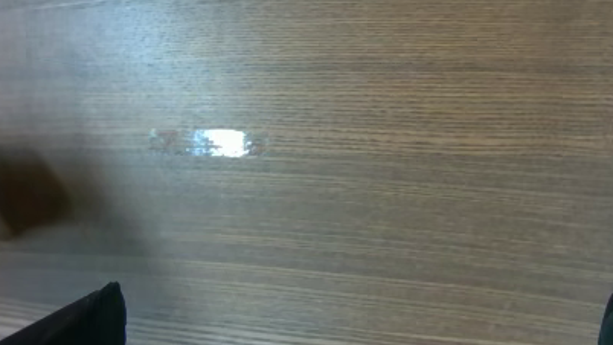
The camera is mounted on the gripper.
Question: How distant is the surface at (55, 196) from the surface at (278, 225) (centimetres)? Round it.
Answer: 18 centimeters.

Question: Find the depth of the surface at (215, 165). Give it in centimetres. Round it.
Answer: 35 centimeters.

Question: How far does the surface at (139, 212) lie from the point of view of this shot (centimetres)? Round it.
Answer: 37 centimeters.

